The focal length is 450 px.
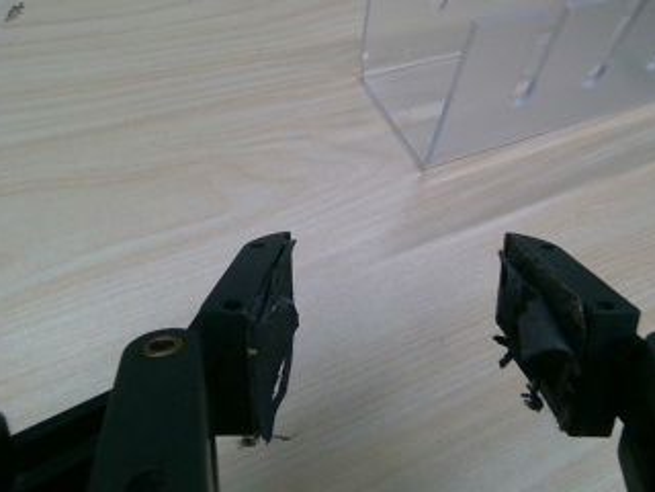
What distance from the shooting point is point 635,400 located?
0.066m

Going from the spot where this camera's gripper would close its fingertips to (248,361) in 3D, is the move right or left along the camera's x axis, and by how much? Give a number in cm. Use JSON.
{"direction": "left", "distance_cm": 3.1}

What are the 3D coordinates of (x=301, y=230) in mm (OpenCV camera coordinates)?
(-10, -6, 175)

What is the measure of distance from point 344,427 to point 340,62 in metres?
0.177

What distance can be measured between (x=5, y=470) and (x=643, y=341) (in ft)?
0.299

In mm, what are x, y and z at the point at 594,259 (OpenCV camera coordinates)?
(109, 5, 173)

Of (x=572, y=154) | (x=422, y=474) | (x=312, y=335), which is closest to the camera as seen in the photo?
(x=422, y=474)

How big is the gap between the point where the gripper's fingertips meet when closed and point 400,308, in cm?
5.0

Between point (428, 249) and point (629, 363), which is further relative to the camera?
point (428, 249)

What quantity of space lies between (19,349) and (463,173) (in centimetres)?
17.7

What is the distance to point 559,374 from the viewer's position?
0.246 feet

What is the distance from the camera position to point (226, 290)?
8.0cm

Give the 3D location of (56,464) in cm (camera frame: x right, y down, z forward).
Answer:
(-3.7, 3.0, 6.3)

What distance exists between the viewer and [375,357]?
0.150 metres

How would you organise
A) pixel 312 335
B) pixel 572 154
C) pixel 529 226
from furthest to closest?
pixel 572 154
pixel 529 226
pixel 312 335

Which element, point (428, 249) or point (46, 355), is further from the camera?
point (428, 249)

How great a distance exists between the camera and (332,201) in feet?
0.599

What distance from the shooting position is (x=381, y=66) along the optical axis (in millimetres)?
221

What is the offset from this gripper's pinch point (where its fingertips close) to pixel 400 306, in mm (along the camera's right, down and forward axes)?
(8, 14, 47)

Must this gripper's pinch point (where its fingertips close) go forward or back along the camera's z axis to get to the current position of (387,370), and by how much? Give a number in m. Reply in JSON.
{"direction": "forward", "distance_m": 0.035}

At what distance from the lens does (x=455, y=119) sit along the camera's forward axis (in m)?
0.168

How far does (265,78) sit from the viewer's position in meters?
0.219

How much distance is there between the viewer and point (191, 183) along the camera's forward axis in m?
0.184

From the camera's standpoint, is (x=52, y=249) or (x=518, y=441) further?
(x=52, y=249)

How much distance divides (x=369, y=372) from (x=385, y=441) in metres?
0.022

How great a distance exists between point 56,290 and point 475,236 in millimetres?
155

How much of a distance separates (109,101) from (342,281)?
136 mm
